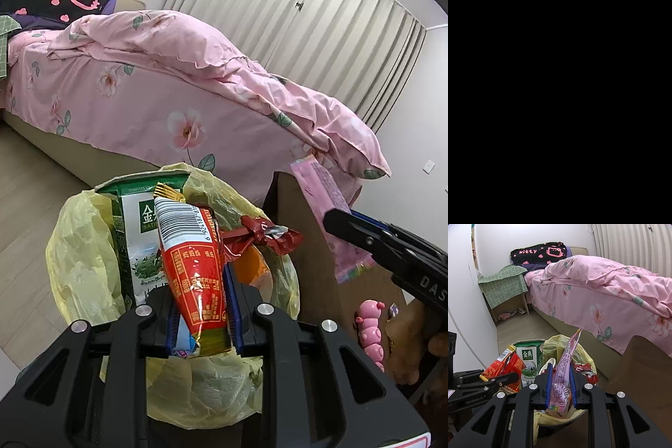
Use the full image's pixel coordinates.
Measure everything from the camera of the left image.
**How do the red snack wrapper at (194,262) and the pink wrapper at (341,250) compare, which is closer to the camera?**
The red snack wrapper.

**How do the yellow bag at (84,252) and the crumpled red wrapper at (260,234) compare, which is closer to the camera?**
The yellow bag.

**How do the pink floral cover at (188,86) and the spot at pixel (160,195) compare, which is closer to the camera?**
The spot at pixel (160,195).

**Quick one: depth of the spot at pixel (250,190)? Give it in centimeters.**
I'd estimate 54.2cm.

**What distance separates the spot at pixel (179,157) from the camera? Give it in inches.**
Approximately 21.4in.

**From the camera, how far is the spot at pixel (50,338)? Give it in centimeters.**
Roughly 37.9cm from the viewpoint.

